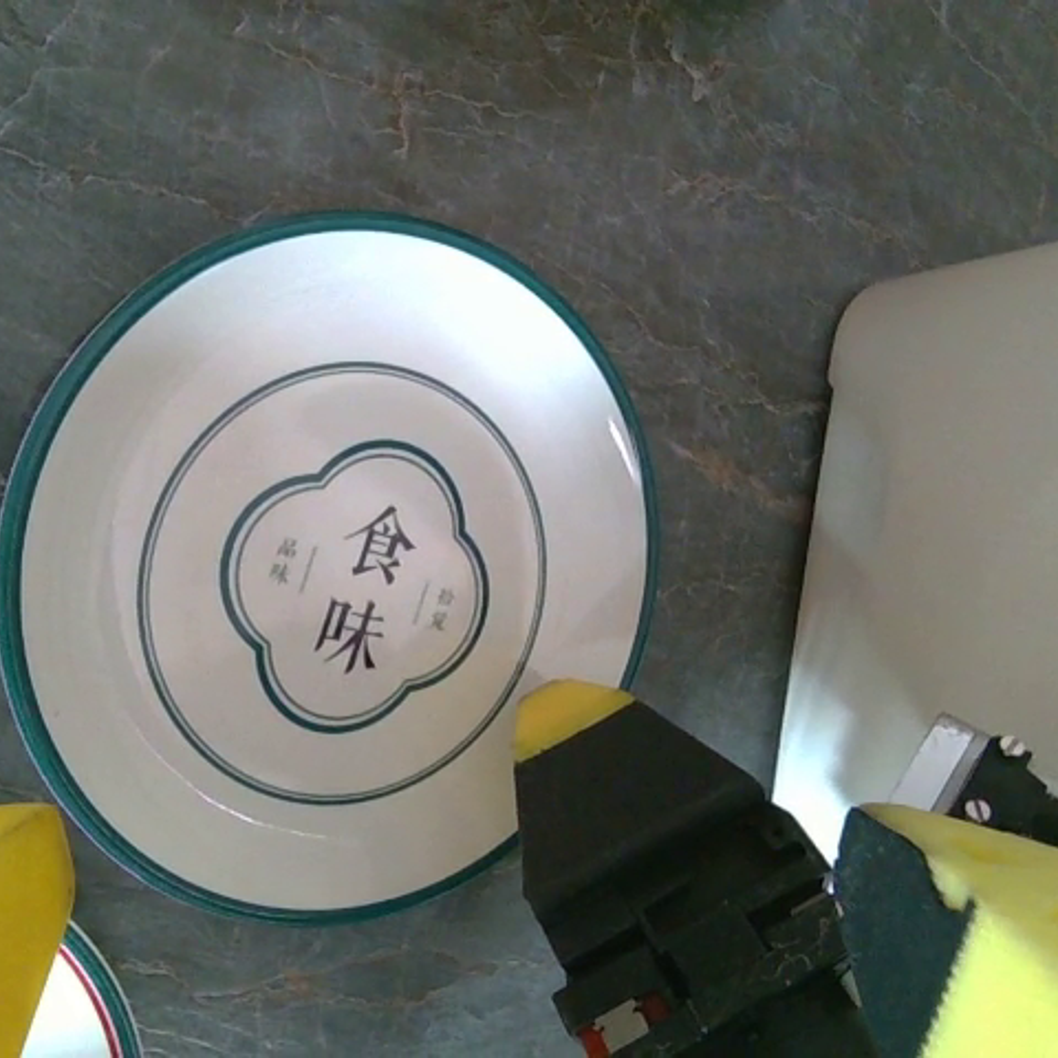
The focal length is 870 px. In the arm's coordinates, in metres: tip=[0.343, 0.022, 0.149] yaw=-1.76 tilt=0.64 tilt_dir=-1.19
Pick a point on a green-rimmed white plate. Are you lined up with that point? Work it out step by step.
Green-rimmed white plate: at (80, 1019)
Where the gripper would land if lowered vertically: (157, 628)
Offset right in the image ≈ -0.024 m
Offset up in the image ≈ -0.087 m
Image right, in the arm's axes = (cos(yaw), sin(yaw)) = (cos(-1.76), sin(-1.76)) = (-0.188, -0.982)
Image up, in the arm's axes = (-sin(yaw), cos(yaw)) = (0.982, -0.188)
Move = offset right × image right + offset up × image up = -0.024 × (-0.188, -0.982) + (-0.087) × (0.982, -0.188) = (-0.081, 0.040) m
Target = tip + move = (0.343, 0.022) + (-0.081, 0.040) = (0.262, 0.062) m
Length of the move = √((-0.081)² + 0.040²) = 0.090 m
Lined up (within 0.02 m)? 0.090 ≥ 0.02, so no
